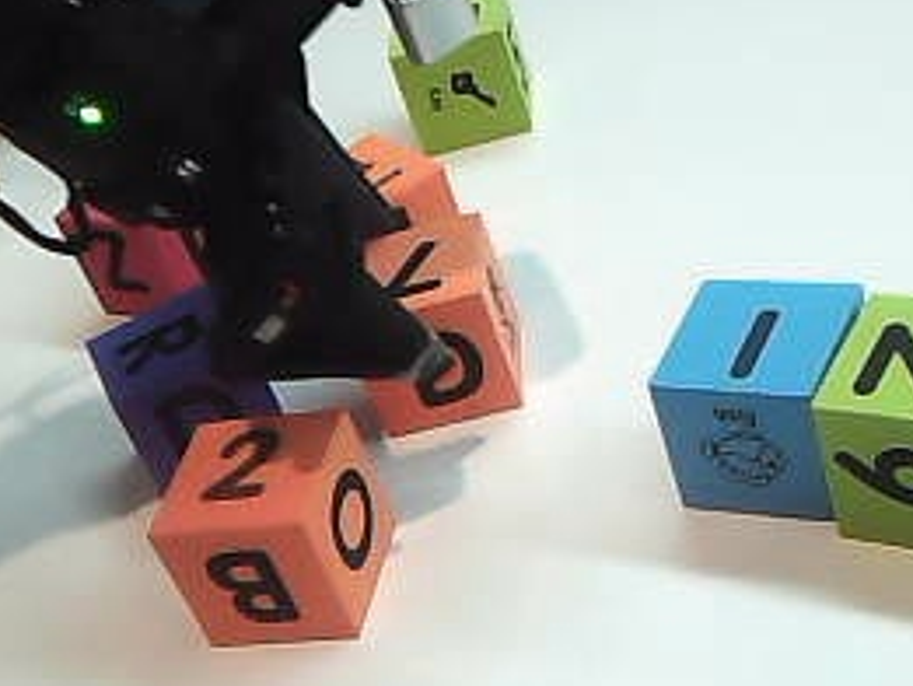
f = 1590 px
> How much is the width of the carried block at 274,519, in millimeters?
78
